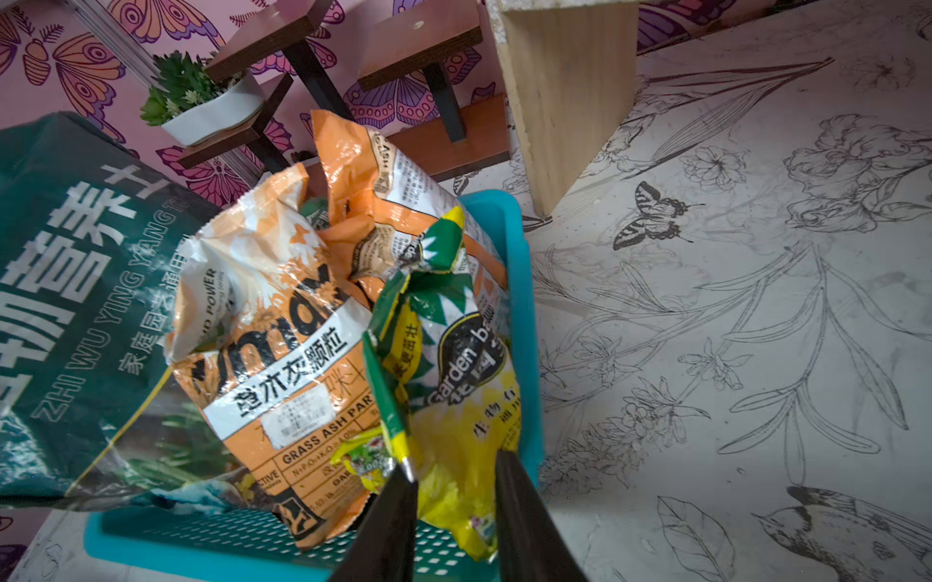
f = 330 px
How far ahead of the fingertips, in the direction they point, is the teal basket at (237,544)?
It's 2.2 inches.
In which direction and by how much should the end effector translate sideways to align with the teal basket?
I'd say 5.7 inches to the left.
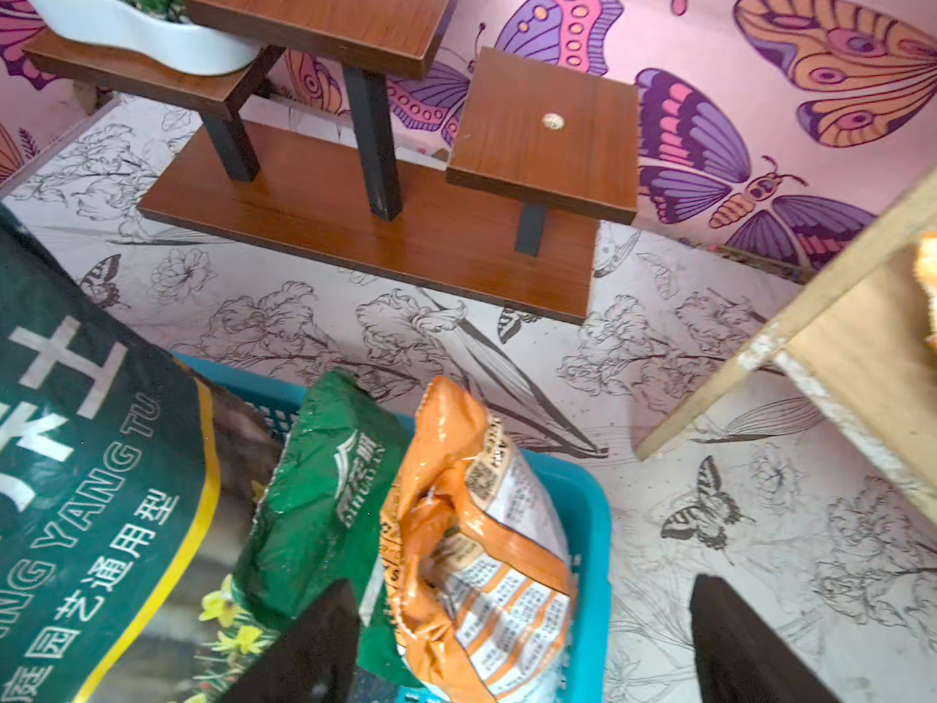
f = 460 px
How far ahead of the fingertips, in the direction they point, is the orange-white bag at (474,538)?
It's 3.6 inches.
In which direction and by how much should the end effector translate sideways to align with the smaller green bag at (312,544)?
I'd say 4.0 inches to the left.
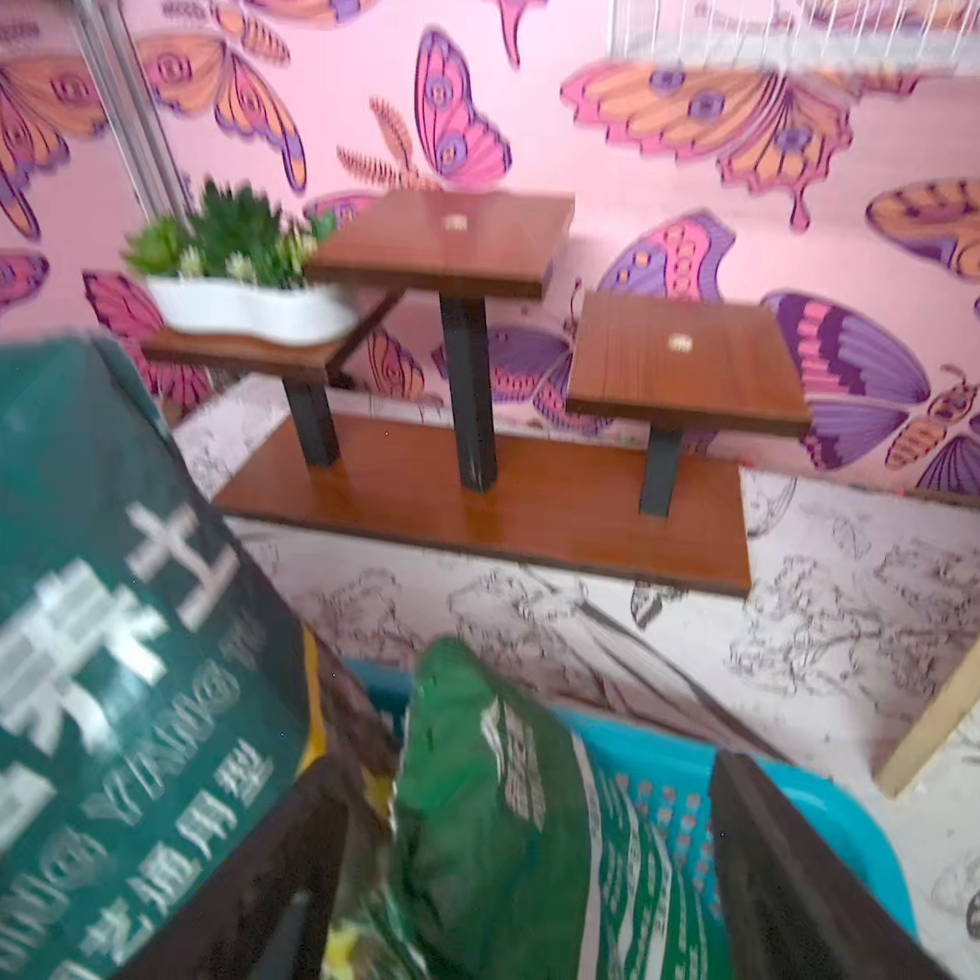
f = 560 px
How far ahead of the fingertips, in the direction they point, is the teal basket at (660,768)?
It's 4.1 inches.
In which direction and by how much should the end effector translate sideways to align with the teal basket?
I'd say 2.2 inches to the right.
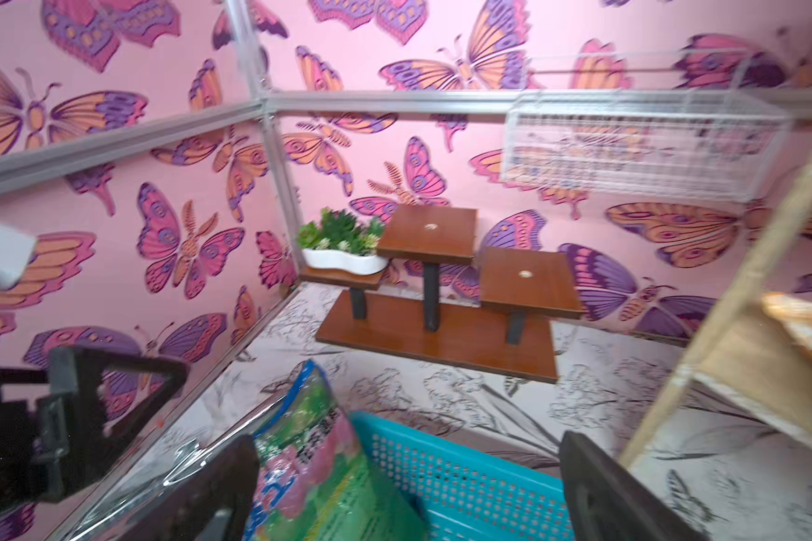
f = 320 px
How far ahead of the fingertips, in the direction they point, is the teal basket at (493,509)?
It's 6.2 inches.
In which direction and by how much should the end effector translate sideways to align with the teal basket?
I'd say 3.9 inches to the right.
